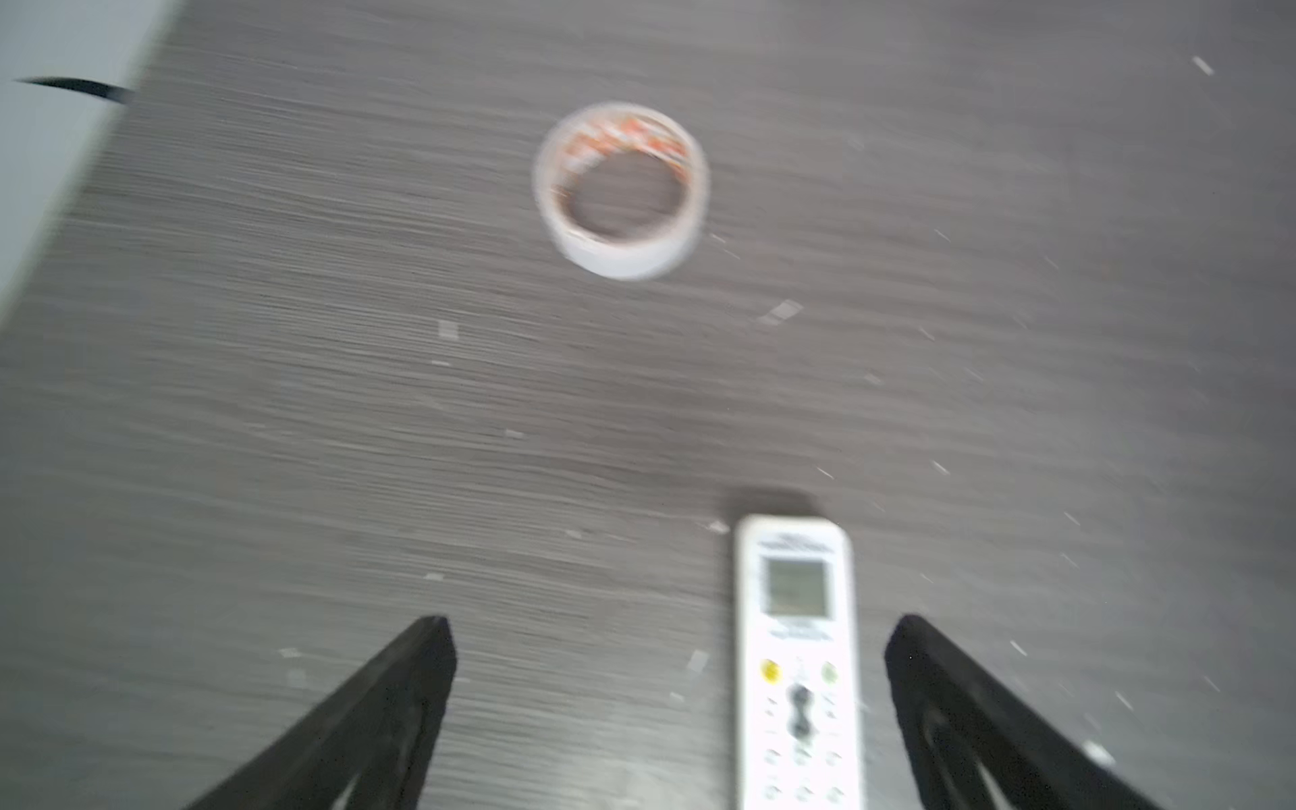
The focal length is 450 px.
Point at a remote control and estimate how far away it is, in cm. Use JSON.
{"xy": [798, 715], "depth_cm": 19.2}
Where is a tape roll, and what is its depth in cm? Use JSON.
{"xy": [614, 127], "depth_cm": 26.8}
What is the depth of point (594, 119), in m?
0.263
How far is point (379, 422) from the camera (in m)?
0.238
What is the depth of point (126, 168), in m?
0.272
